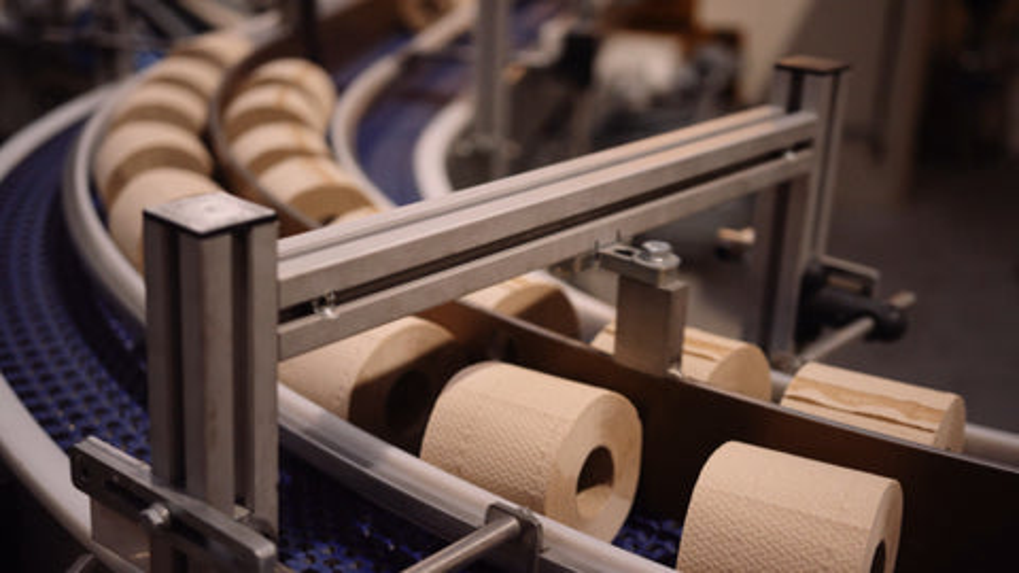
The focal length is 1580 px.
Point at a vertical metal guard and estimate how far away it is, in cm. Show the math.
Pixel: (797, 202)
Edges: (771, 357), (820, 60)
Size in pixels = sqrt((820 - 771)^2 + (357 - 60)^2) = 301 px
Physical size: about 28.2 cm
Distance from the camera = focal length * physical size / size in pixels = 1580 * 28.2 / 301 = 148.0 cm
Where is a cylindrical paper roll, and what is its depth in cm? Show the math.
Pixel: (540, 444)
Edges: (436, 404), (635, 480)
Size in pixels = sqrt((635 - 436)^2 + (480 - 404)^2) = 213 px
Physical size: about 14.6 cm
Distance from the camera = focal length * physical size / size in pixels = 1580 * 14.6 / 213 = 108.3 cm
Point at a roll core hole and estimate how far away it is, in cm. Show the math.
Pixel: (595, 482)
Edges: (586, 518), (603, 446)
Size in pixels = sqrt((603 - 586)^2 + (518 - 446)^2) = 74 px
Physical size: about 5.3 cm
Distance from the camera = focal length * physical size / size in pixels = 1580 * 5.3 / 74 = 113.2 cm
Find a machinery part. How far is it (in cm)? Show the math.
Pixel: (648, 306)
Edges: (642, 245), (657, 374)
Size in pixels = sqrt((657 - 642)^2 + (374 - 245)^2) = 130 px
Physical size: about 9.2 cm
Distance from the camera = focal length * physical size / size in pixels = 1580 * 9.2 / 130 = 111.8 cm
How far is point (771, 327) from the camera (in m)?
1.548
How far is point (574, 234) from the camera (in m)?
1.104
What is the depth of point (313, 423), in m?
1.121
